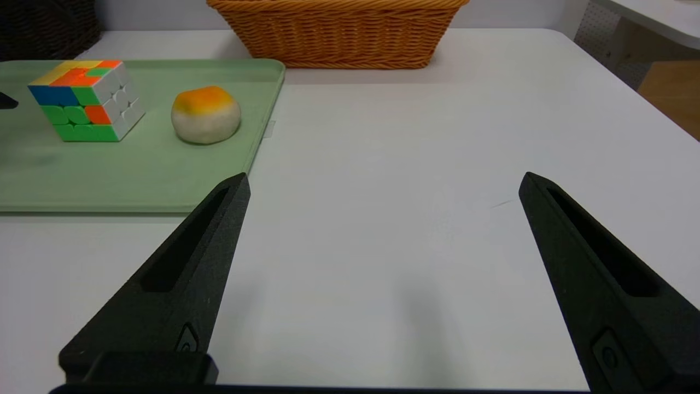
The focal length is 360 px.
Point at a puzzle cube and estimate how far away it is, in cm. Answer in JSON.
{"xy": [86, 96], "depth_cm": 29.9}
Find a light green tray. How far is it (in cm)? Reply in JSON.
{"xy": [149, 173], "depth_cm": 29.8}
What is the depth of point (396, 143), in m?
0.333
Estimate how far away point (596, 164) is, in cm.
30.7
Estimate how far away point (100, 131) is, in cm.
32.4
